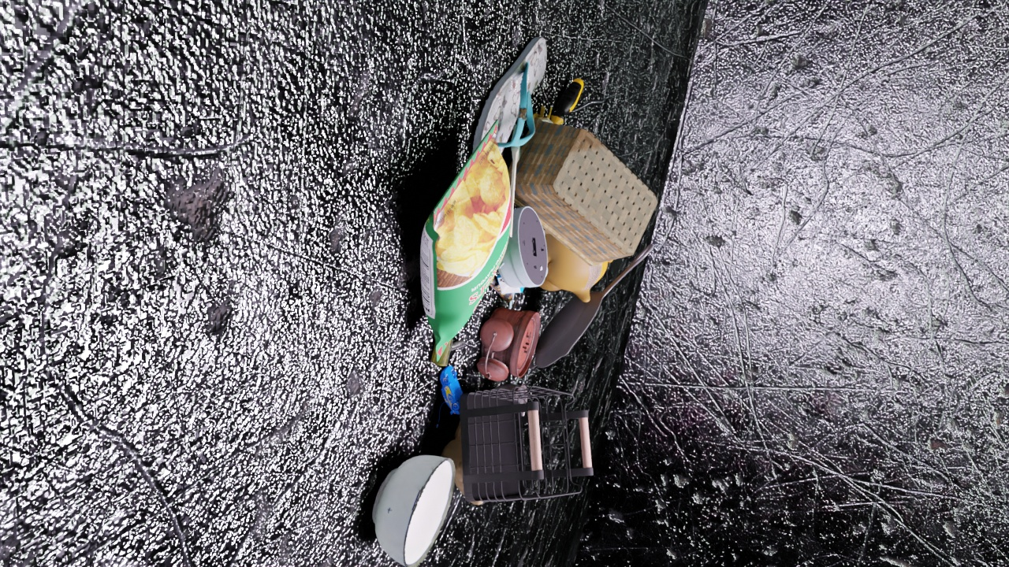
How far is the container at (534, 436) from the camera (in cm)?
113.4
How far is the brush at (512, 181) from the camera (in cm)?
104.7
